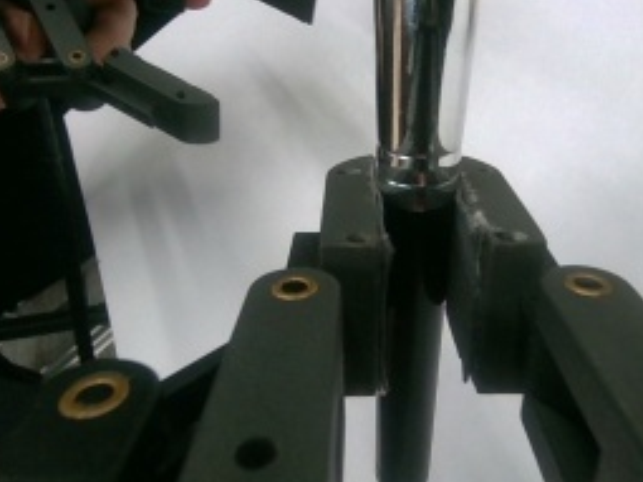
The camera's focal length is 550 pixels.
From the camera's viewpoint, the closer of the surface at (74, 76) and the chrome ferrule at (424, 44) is the chrome ferrule at (424, 44).
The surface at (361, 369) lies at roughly 8 centimetres from the camera.
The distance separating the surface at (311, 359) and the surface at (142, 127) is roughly 36 centimetres.
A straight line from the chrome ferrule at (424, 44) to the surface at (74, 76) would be 14 centimetres long.
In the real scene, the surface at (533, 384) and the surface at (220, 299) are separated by 20 centimetres, point to point.
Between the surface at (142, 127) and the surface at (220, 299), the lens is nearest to the surface at (220, 299).
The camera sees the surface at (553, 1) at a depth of 24 centimetres.
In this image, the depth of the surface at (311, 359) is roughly 6 centimetres.
